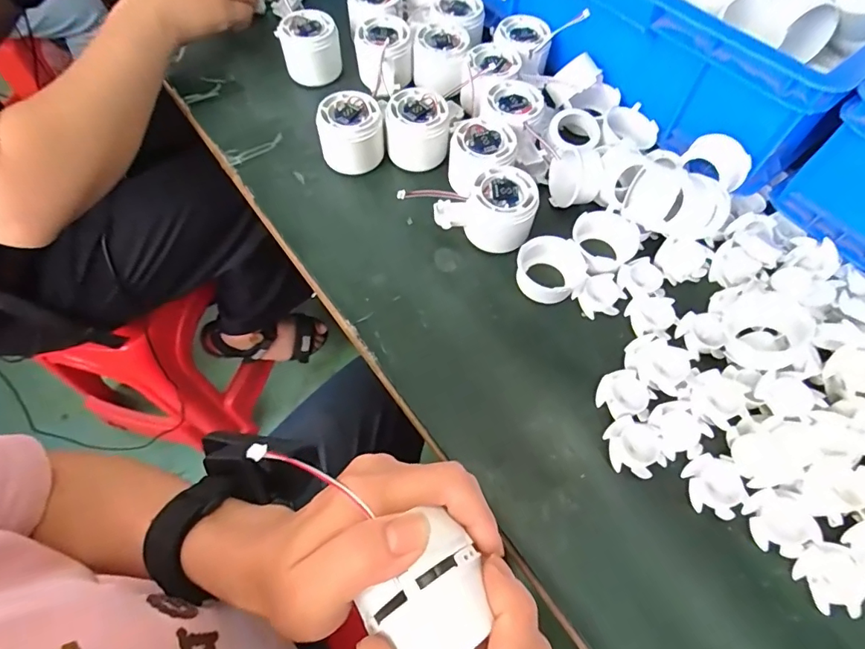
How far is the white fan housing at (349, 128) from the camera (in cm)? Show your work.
Edge pixels: (349, 90), (349, 175)
Real span ≈ 8.0 cm
Span in the image = 175 − 90 = 85 px
Focal length ≈ 480 px
Distance from the camera = focal length × real span / span in the image = 480 × 8.0 / 85 = 45.2 cm
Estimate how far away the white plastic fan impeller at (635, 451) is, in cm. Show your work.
Edge pixels: (604, 439), (662, 439)
Real span ≈ 4.1 cm
Span in the image = 662 − 604 = 58 px
Distance from the camera = focal length × real span / span in the image = 480 × 4.1 / 58 = 33.9 cm
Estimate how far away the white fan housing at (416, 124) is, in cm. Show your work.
Edge pixels: (416, 87), (416, 172)
Real span ≈ 8.0 cm
Span in the image = 172 − 87 = 85 px
Distance from the camera = focal length × real span / span in the image = 480 × 8.0 / 85 = 45.2 cm
